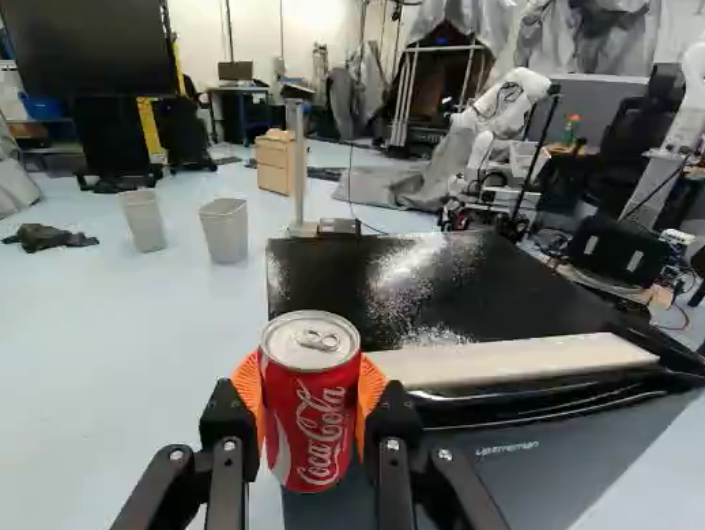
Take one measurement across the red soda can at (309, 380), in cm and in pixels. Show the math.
Physical span ≈ 12.0 cm
Edge pixels: (309, 311), (309, 492)
Span in the image = 492 - 311 = 181 px
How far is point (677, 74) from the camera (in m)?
1.574
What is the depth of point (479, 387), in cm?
33.4
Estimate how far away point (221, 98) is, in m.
6.389
